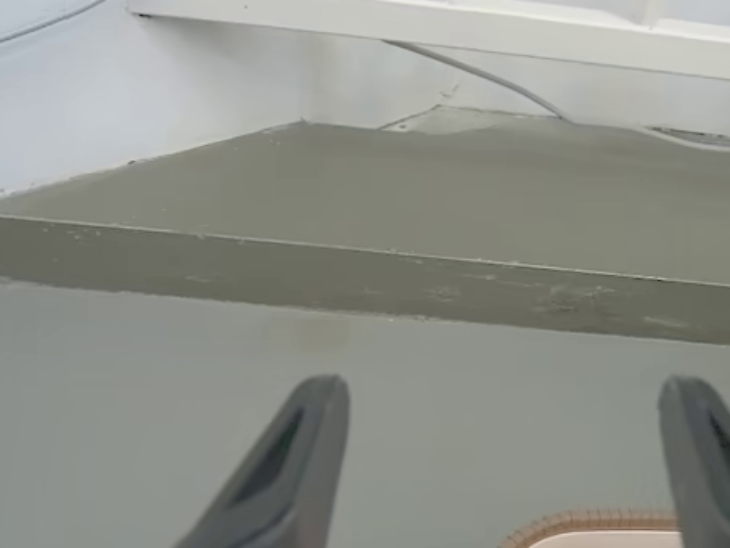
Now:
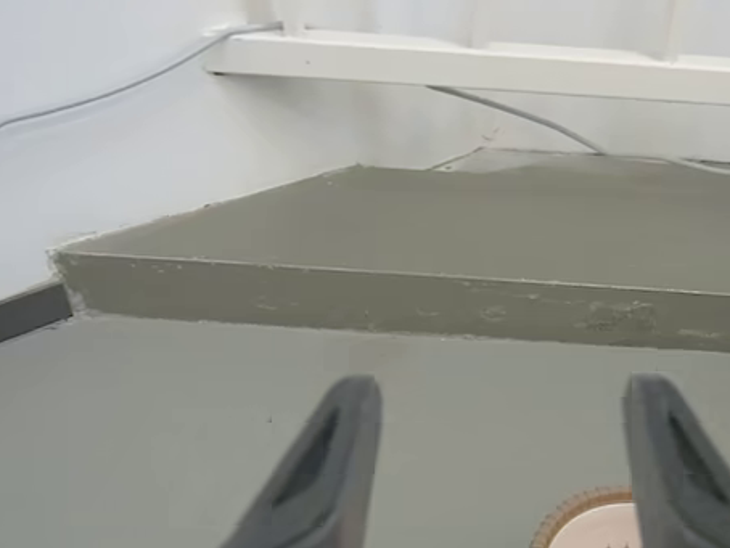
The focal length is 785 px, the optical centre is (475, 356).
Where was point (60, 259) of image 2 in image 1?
out of view
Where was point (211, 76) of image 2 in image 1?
[135, 17]
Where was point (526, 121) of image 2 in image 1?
[487, 81]
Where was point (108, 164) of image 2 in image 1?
[18, 115]
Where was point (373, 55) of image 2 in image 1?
[320, 3]
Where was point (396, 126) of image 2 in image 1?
[347, 80]
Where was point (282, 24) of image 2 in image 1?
out of view
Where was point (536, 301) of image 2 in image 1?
[492, 283]
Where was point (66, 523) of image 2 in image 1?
out of view
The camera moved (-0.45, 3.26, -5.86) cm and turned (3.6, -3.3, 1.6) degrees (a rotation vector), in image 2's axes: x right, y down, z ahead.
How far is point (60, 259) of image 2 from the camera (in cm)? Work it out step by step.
Same point in image 1: out of view, so can't triangulate
Depth by eye: about 80.4 cm
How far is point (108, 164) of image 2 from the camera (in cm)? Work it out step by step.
Same point in image 1: (18, 115)
Lens distortion: too large to triangulate
Depth by eye: about 78.9 cm
